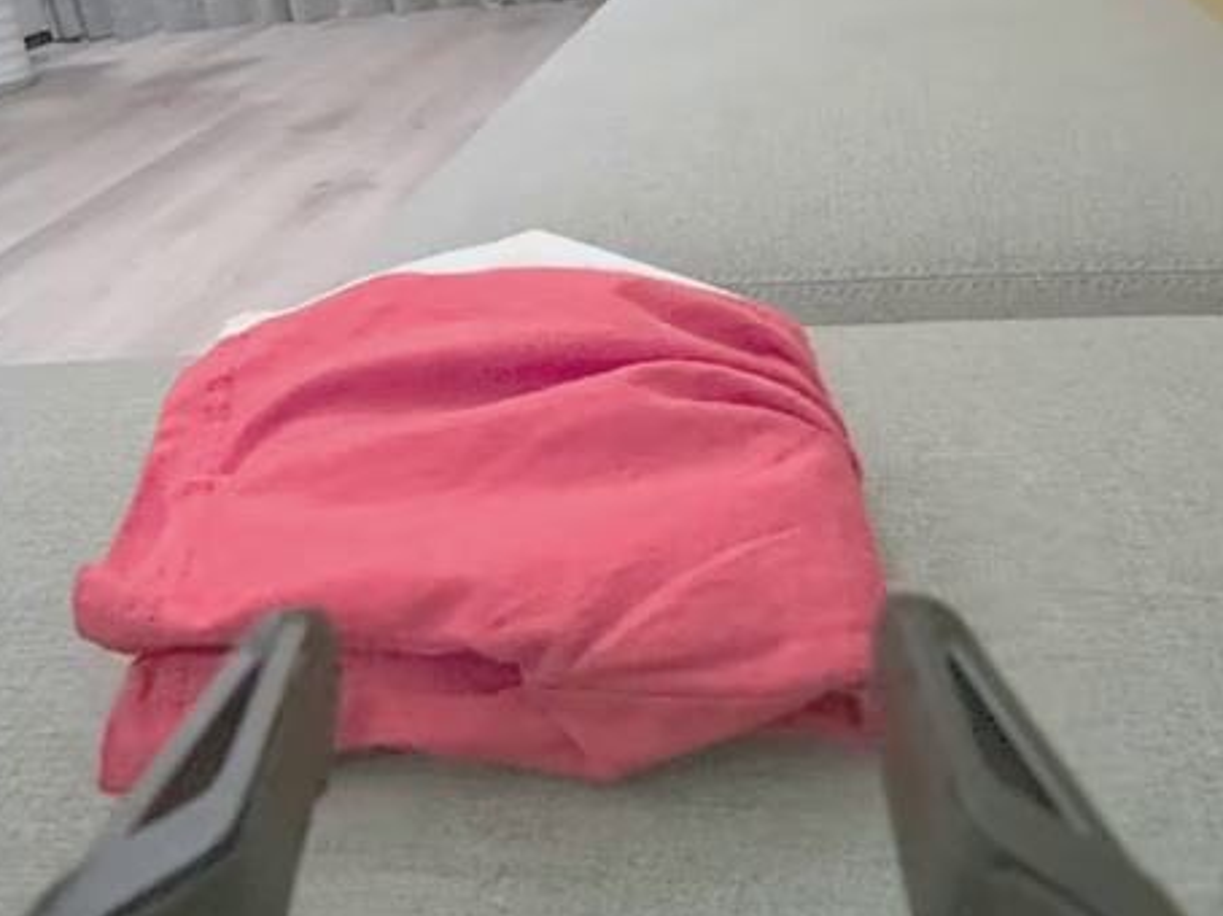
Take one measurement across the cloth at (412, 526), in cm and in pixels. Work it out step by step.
Physical size ≈ 15.8 cm
Edge pixels: (117, 533), (866, 517)
Apparent size = sqrt((866 - 117)^2 + (533 - 517)^2) = 749 px
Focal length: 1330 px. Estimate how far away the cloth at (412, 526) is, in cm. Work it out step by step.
Depth = focal length * physical size / apparent size = 1330 * 15.8 / 749 = 28.1 cm
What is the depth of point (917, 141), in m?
0.684
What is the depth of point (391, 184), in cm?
211.3
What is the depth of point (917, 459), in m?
0.344
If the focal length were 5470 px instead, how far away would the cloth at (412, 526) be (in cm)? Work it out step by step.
Depth = focal length * physical size / apparent size = 5470 * 15.8 / 749 = 115.4 cm
